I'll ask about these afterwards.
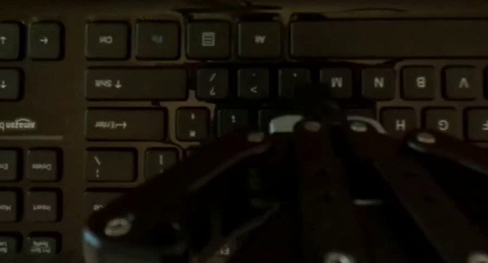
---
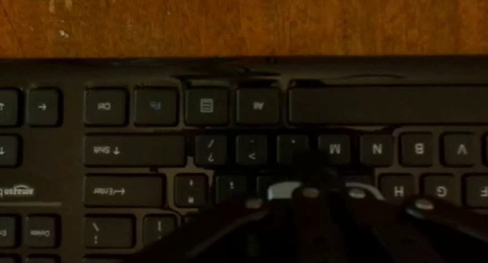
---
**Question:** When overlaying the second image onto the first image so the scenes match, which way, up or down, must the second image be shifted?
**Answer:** up

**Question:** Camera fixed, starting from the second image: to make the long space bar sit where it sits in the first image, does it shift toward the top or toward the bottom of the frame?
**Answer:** toward the top

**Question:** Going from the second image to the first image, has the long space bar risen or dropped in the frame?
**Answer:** risen

